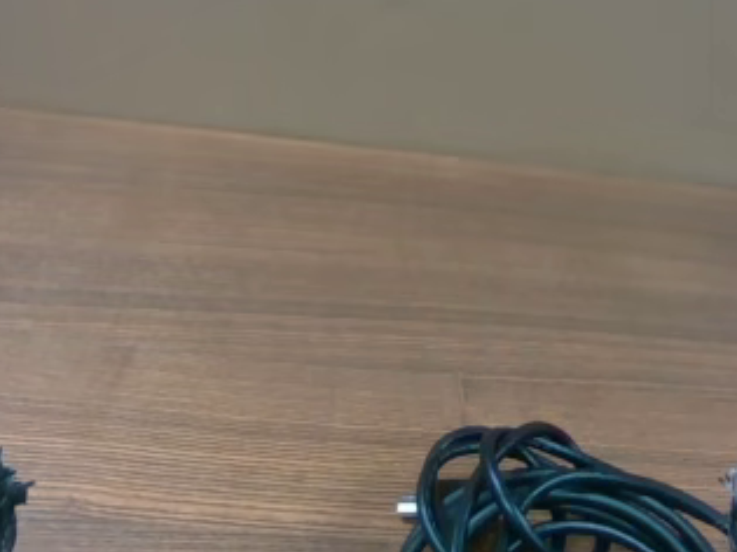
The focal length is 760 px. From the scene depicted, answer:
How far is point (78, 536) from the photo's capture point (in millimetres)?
289

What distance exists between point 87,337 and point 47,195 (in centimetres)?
15.7

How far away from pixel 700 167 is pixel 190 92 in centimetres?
43.3

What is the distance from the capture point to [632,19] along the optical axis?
57.1 centimetres

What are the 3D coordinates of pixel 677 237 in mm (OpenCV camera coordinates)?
(227, -29, 551)

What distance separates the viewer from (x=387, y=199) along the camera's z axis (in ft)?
1.791

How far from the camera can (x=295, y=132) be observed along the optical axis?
0.625 metres

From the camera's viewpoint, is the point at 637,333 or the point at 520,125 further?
the point at 520,125

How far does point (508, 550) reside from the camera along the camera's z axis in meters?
0.259

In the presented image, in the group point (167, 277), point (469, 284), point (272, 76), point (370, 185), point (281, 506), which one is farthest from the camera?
point (272, 76)

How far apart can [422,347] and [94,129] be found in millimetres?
336

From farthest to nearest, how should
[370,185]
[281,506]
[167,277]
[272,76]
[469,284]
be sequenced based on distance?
[272,76]
[370,185]
[469,284]
[167,277]
[281,506]

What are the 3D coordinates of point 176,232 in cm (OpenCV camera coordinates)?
(-11.9, -2.7, 47.6)

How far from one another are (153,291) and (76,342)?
5.5 centimetres

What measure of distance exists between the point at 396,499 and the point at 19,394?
174 mm

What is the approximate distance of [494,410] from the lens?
0.373 meters

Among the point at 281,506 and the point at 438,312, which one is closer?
the point at 281,506

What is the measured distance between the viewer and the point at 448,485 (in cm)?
32.8

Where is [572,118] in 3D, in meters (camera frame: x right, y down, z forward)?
(0.168, -0.131, 0.617)

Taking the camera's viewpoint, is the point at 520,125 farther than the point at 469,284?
Yes

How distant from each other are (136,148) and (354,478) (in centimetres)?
34.5

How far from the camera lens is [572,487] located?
276 mm

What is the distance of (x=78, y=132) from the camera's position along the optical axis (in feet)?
1.902
